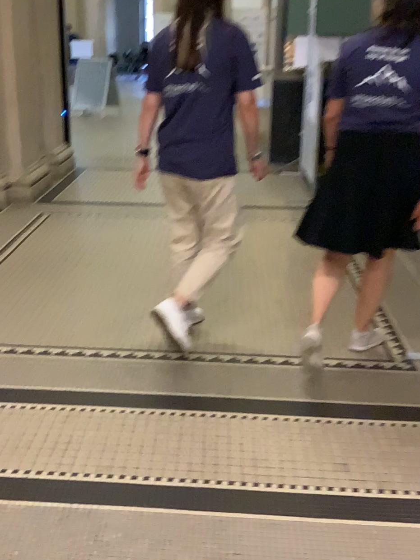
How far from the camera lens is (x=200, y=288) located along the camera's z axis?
4.00 meters

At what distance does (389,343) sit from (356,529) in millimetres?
1349

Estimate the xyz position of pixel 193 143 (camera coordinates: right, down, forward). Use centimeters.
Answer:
(-7, -59, 307)

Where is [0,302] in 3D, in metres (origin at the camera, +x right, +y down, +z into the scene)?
(-1.10, 0.12, 3.75)

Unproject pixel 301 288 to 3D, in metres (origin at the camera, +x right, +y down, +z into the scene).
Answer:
(0.51, 0.05, 4.05)

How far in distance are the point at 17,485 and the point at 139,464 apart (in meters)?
0.40

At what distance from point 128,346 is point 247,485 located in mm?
1137

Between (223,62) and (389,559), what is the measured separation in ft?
6.35

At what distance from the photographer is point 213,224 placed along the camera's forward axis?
130 inches

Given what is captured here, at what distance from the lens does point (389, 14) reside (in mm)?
2771

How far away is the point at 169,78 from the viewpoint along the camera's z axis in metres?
3.07

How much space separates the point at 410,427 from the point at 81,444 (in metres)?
1.20

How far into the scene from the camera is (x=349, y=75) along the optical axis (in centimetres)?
292

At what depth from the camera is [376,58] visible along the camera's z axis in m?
2.81

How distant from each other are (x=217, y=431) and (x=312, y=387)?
517 millimetres

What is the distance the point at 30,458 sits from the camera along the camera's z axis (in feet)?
8.03

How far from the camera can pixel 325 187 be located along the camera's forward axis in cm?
302

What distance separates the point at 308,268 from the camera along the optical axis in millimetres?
4385
